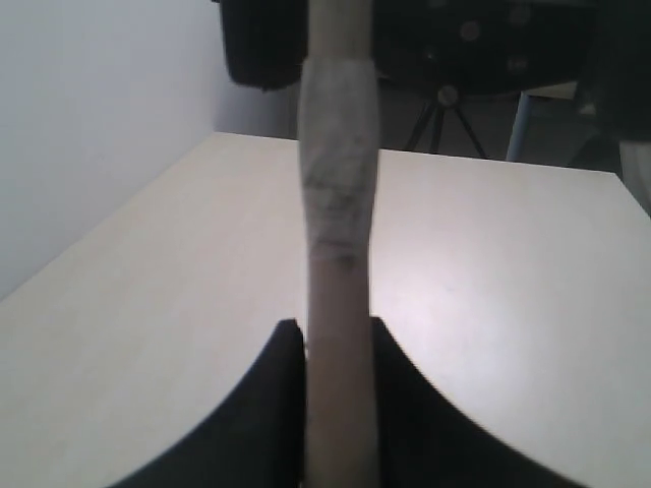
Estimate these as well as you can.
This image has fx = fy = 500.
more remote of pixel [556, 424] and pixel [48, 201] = pixel [48, 201]
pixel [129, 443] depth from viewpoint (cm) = 37
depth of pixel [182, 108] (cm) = 84
